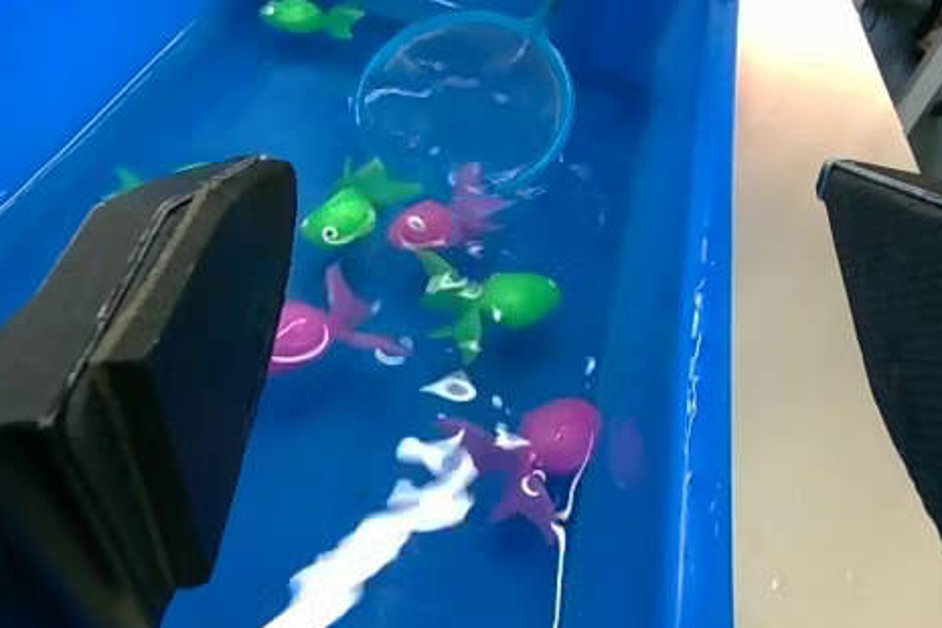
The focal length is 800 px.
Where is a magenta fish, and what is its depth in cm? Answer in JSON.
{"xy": [560, 430], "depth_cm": 19.4}
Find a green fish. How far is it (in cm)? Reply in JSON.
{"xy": [347, 215], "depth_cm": 22.4}
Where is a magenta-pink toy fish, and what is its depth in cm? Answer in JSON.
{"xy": [306, 329], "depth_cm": 20.4}
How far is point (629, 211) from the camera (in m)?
0.25
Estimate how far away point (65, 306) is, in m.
0.06
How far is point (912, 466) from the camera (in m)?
0.08
